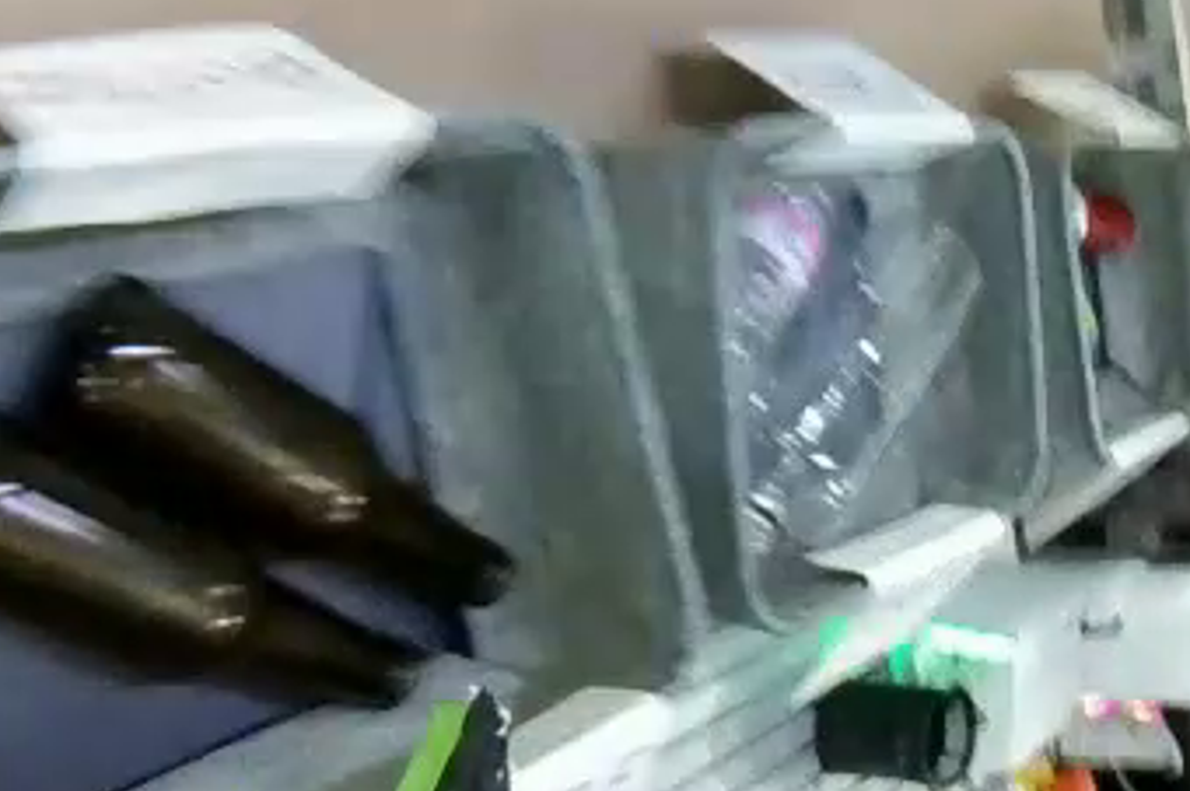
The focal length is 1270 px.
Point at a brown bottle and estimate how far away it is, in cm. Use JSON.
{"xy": [159, 400], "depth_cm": 36.3}
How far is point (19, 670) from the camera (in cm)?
35.6
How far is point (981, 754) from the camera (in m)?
0.951
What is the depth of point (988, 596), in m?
0.966
